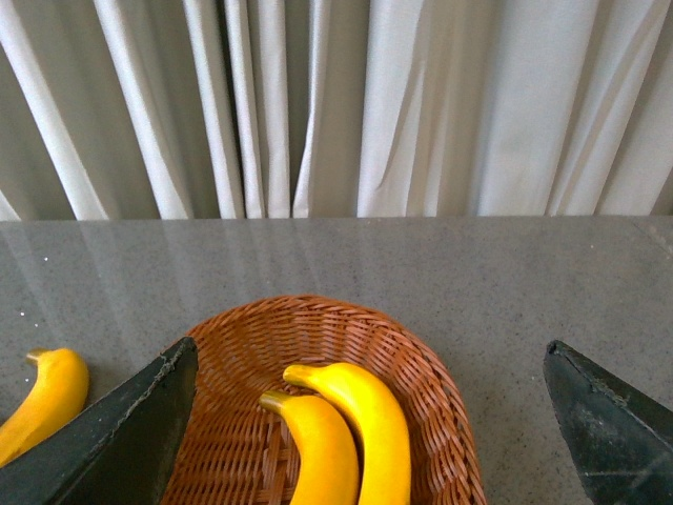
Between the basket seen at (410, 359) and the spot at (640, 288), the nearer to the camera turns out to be the basket seen at (410, 359).
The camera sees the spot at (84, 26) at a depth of 529 millimetres.
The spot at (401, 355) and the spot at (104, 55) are 542 millimetres apart.
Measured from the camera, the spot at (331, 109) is 562 millimetres away.
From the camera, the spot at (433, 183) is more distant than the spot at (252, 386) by 258 millimetres.
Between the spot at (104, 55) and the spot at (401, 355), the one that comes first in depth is the spot at (401, 355).
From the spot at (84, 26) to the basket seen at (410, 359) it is 570 millimetres.
